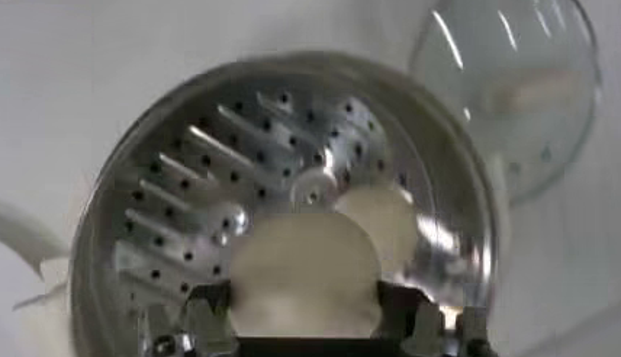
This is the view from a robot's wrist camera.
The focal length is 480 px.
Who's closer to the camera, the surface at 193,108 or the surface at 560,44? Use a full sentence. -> When the surface at 193,108 and the surface at 560,44 are compared by distance to the camera, the closer is the surface at 193,108.
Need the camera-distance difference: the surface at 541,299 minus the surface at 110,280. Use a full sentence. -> In this image, the surface at 541,299 is behind the surface at 110,280 by roughly 13.9 inches.
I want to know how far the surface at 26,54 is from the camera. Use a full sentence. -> From the viewpoint of this photo, the surface at 26,54 is 16.5 inches away.
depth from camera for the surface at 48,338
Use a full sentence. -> The z-distance from the camera to the surface at 48,338 is 11.0 inches.
